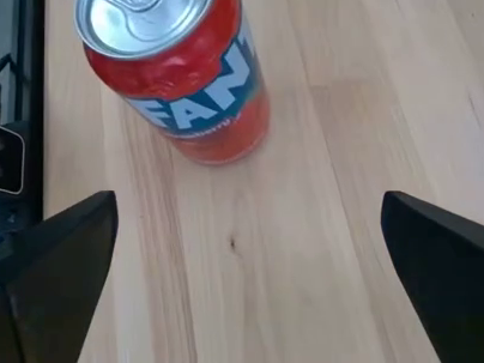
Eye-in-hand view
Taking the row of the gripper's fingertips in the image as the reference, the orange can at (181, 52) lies above it.
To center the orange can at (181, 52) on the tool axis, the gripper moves 0.9 inches to the left and 1.5 inches up.
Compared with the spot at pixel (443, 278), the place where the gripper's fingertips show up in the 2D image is higher.
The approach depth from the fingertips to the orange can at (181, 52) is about 1.6 inches.
